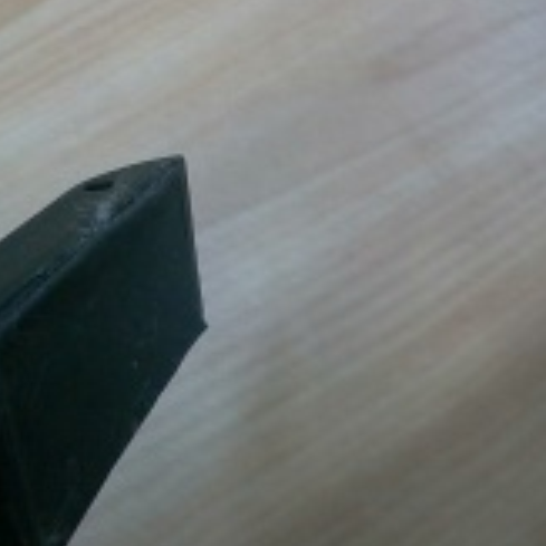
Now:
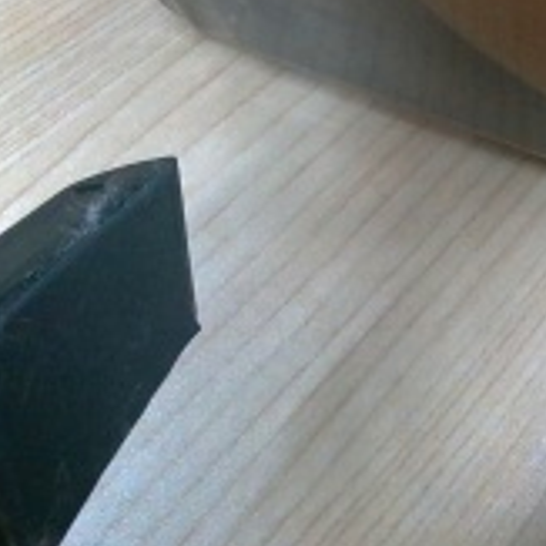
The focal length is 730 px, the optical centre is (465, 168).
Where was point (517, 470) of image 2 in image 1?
out of view
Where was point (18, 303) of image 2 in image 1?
on the gripper
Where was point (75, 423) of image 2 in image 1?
on the gripper
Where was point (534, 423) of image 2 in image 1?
out of view
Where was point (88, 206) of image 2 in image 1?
on the gripper
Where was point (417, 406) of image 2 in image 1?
out of view
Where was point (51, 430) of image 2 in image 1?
on the gripper
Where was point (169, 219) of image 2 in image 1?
on the gripper
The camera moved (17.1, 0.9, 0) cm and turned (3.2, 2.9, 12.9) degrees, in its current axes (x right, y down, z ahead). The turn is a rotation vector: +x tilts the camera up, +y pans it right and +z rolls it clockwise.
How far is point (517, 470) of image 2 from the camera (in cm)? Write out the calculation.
Match in image 1: out of view, so can't triangulate
Estimated depth ≈ 11.9 cm
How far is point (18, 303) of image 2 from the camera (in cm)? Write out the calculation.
Match in image 1: it moves with the camera, so can't triangulate
Estimated depth ≈ 6.2 cm
